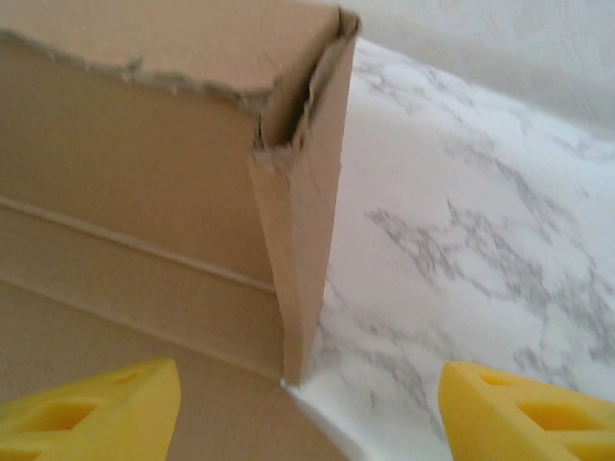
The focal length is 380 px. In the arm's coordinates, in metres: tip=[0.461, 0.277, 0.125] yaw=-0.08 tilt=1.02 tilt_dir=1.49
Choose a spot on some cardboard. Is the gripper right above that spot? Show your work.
Cardboard: pixel (157, 276)
Spot straight below the gripper: (309, 431)
Error right in the image ≈ -0.091 m
Error up in the image ≈ 0.082 m
Image right, in the arm's axes = (cos(yaw), sin(yaw)) = (cos(-0.08), sin(-0.08)) = (0.997, -0.080)
Image up, in the arm's axes = (-sin(yaw), cos(yaw)) = (0.080, 0.997)
Move = error right · image right + error up · image up = -0.091 · (0.997, -0.080) + 0.082 · (0.080, 0.997) = (-0.084, 0.089) m
Goal = tip + move = (0.461, 0.277) + (-0.084, 0.089) = (0.377, 0.366) m
Distance to move = √((-0.084)² + 0.089²) = 0.122 m
Lined up (within 0.02 m)? 0.122 ≥ 0.02, so no
